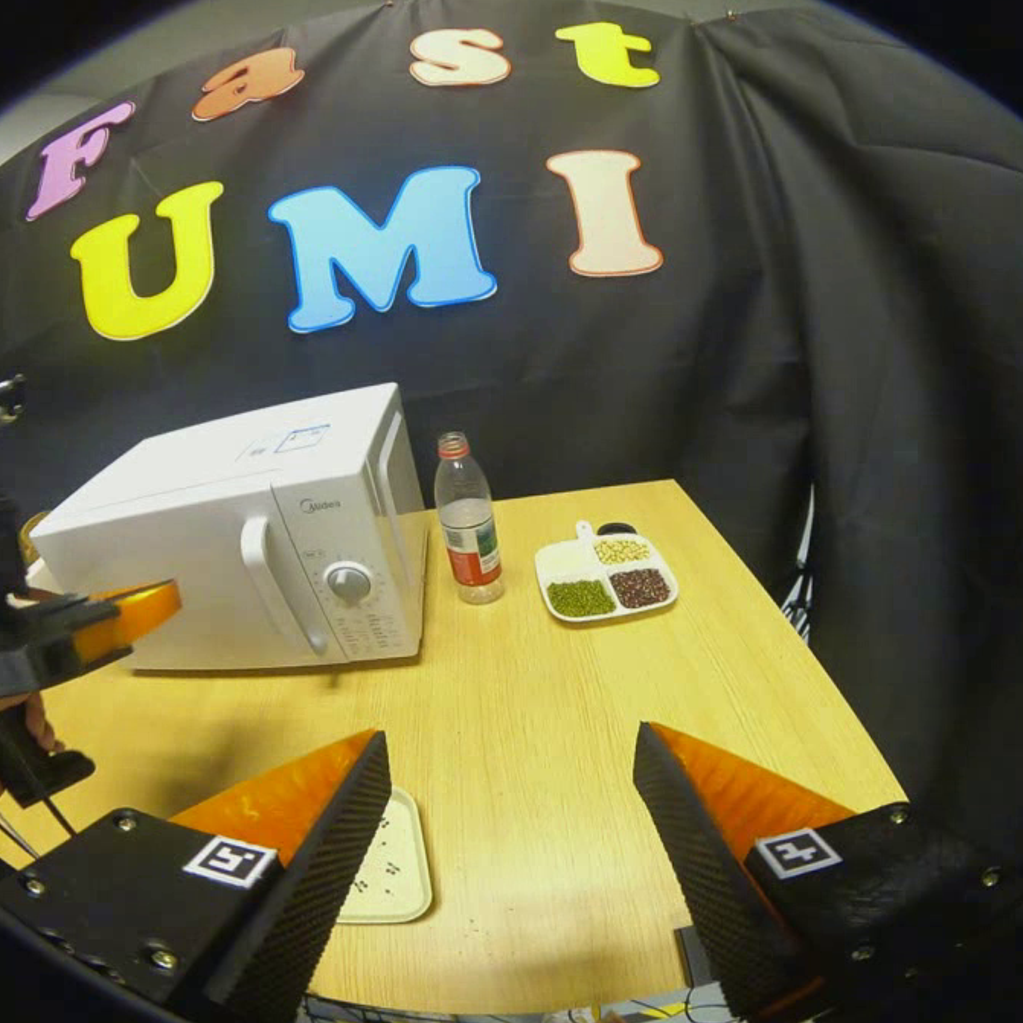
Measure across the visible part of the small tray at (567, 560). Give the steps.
Physical size ≈ 15.7 cm
Edges: (538, 579), (663, 559)
Size in pixels = √((663 - 538)² + (579 - 559)²) = 127 px
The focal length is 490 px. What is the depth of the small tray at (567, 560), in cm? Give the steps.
Depth = focal length · physical size / size in pixels = 490 · 15.7 / 127 = 60.6 cm
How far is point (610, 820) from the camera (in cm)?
30.9
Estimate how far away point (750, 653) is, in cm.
43.7
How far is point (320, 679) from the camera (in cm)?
48.0
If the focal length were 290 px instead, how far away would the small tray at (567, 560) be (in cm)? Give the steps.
Depth = focal length · physical size / size in pixels = 290 · 15.7 / 127 = 35.9 cm
